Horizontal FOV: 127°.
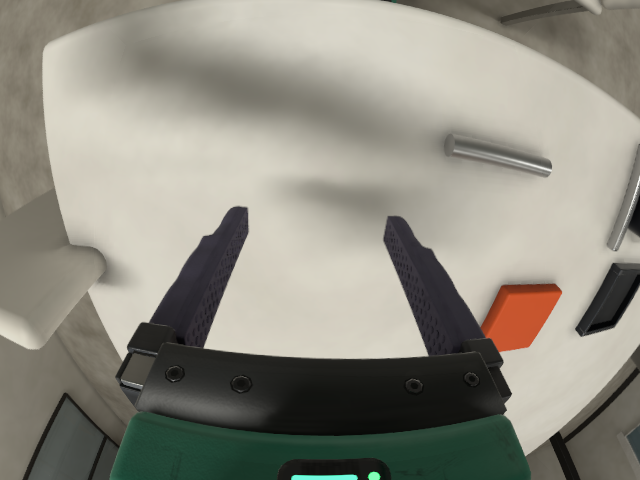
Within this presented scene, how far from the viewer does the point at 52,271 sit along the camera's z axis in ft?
0.772

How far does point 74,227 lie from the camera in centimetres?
27.8

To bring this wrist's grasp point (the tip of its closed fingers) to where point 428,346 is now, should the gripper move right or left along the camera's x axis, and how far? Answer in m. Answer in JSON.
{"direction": "right", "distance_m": 0.041}

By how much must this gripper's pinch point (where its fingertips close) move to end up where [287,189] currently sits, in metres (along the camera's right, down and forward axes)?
(-0.029, -0.038, 0.098)

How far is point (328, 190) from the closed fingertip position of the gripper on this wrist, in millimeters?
106

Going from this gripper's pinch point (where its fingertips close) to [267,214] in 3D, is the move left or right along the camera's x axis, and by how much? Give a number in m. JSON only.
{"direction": "left", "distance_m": 0.050}

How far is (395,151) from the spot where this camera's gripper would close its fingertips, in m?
0.129

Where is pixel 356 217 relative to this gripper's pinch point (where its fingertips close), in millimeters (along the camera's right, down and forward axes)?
(37, -12, 113)

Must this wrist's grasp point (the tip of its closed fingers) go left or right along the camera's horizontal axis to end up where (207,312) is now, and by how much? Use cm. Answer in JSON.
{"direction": "left", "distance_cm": 3.8}

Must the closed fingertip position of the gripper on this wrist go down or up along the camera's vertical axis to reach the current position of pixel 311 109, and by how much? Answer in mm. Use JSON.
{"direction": "up", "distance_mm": 103}

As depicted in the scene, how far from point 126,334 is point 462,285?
0.496 metres

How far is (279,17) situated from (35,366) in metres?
2.518

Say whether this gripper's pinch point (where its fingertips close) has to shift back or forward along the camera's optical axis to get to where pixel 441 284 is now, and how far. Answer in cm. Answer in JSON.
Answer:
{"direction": "back", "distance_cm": 6.2}

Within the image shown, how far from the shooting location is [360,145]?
0.810 feet

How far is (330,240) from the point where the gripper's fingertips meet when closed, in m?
0.126

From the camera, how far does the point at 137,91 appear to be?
212mm

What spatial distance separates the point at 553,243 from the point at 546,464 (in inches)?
279.68

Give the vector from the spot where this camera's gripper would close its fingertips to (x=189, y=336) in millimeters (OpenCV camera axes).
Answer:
(-38, 39, -91)

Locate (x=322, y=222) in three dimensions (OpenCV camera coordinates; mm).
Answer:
(2, -17, 283)

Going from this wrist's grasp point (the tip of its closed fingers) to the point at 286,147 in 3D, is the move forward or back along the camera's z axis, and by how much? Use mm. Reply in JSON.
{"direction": "forward", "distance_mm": 79}
